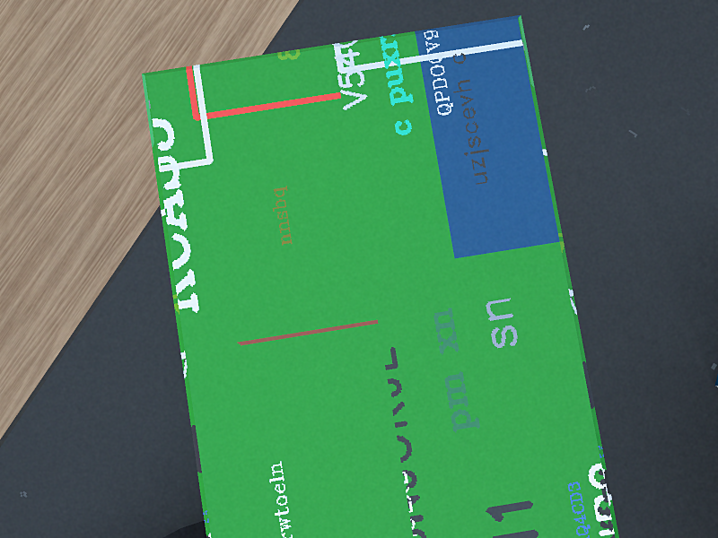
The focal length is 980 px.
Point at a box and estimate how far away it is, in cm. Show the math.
Location: (376, 293)
Opposite edges: (179, 336), (569, 276)
Size in pixels = √((569 − 179)² + (336 − 276)²) = 395 px
Actual size ≈ 6.2 cm
Depth = focal length × actual size / size in pixels = 980 × 6.2 / 395 = 15.4 cm
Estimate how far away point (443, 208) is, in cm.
15.6
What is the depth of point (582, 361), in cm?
15.4
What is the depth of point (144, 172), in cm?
116.6
